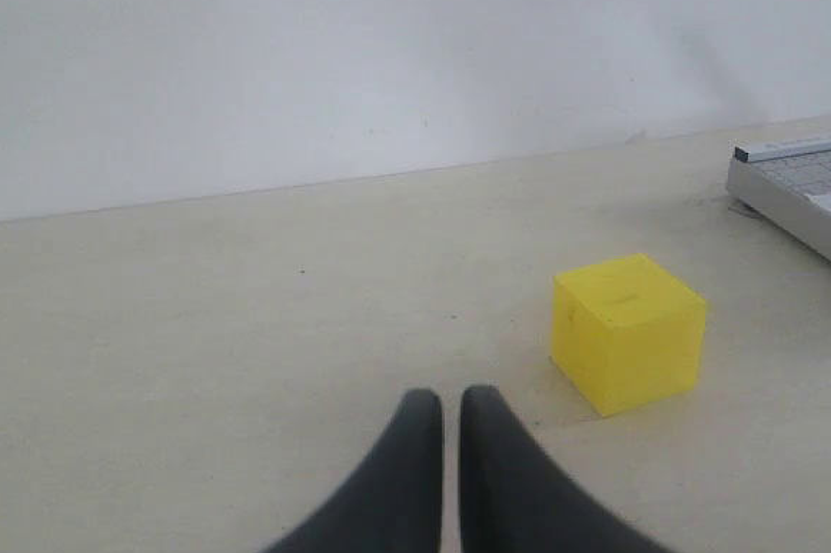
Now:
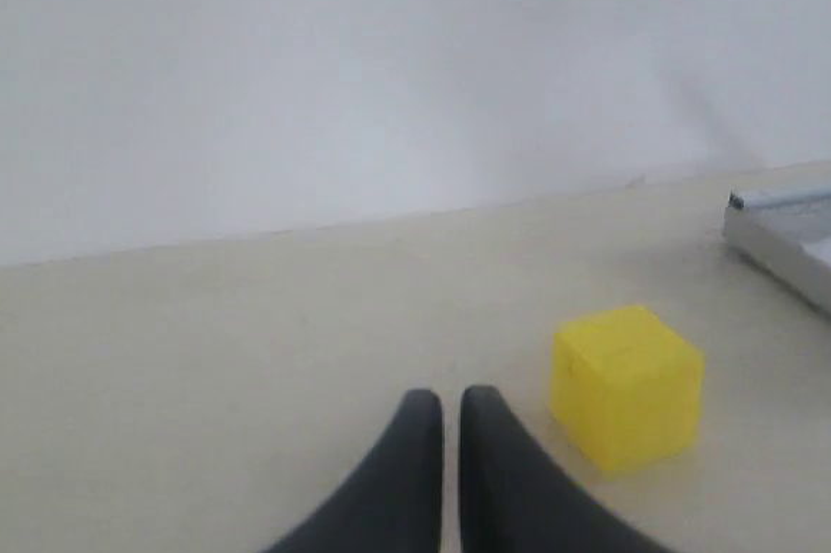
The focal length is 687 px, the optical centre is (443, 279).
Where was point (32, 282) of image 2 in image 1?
[29, 234]
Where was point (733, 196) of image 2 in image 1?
[737, 149]
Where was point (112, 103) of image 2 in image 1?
[105, 51]
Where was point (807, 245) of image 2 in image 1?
[812, 196]
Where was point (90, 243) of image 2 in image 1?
[87, 197]
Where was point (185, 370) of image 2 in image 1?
[185, 320]
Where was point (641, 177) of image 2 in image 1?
[645, 132]
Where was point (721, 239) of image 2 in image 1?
[725, 192]
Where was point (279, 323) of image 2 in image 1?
[279, 275]
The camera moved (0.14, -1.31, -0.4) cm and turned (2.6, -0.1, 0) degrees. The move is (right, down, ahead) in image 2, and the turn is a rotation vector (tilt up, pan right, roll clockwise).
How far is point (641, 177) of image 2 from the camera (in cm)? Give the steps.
Match in image 1: (645, 132)
Lens distortion: small
Without the rotation = (645, 132) rotated by (-2.6, 0.1, 0) degrees = (645, 164)
Shift in y = 164 - 177 = -13 px
Pixels from centre = 164 - 279 = -115 px
Depth = (focal length × move down - pixels from centre × move ahead) / shift = (687 × (-1.31) - (-115) × (-0.4)) / (-13) = (-899.97 - 46) / (-13) = -945.97 / (-13) = 72.8 cm
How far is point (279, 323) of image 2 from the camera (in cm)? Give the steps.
Match in image 1: (279, 275)
Lens distortion: small
Without the rotation = (279, 275) rotated by (-2.6, 0.1, 0) degrees = (280, 306)
Shift in y = 306 - 323 = -17 px
Pixels from centre = 306 - 279 = 27 px
Depth = (focal length × move down - pixels from centre × move ahead) / shift = (687 × (-1.31) - 27 × (-0.4)) / (-17) = (-899.97 - (-10.8)) / (-17) = -889.17 / (-17) = 52.3 cm
